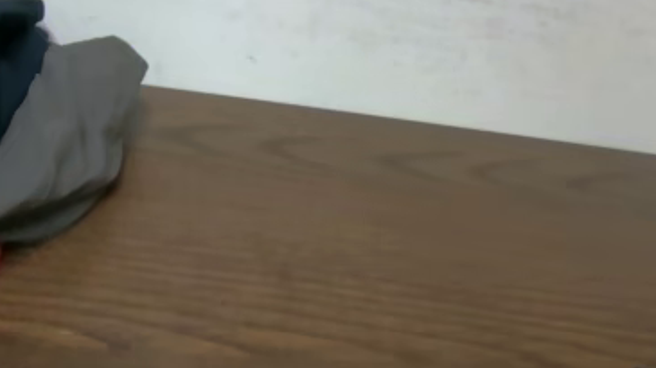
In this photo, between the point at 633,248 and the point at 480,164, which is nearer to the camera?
the point at 633,248

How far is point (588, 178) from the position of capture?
0.607 m

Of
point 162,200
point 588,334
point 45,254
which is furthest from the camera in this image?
point 162,200

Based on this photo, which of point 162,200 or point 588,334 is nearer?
point 588,334

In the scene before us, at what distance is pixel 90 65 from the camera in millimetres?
463

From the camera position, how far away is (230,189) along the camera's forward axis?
46.1 centimetres

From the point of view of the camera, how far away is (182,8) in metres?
0.563

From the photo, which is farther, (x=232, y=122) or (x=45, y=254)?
(x=232, y=122)

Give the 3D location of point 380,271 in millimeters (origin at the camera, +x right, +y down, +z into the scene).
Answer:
(37, 61, 405)

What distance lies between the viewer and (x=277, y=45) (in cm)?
59.1

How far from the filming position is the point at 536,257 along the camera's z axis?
458 mm

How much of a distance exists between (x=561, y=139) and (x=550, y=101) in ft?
0.176

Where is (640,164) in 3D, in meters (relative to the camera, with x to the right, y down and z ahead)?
(0.365, -0.023, 0.670)

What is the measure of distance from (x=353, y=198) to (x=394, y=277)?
100 mm

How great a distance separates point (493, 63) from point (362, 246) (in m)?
0.306

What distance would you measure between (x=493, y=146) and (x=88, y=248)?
43.2 cm

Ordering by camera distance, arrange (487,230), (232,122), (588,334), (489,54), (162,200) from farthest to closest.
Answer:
1. (489,54)
2. (232,122)
3. (487,230)
4. (162,200)
5. (588,334)

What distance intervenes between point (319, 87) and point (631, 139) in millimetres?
386

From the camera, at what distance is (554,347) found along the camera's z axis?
37.1 cm

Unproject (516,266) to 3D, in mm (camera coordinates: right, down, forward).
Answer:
(145, 64, 443)

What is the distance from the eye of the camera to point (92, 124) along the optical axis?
0.417 meters

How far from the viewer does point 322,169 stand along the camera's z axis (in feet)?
1.689

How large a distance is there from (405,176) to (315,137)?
9.8 cm
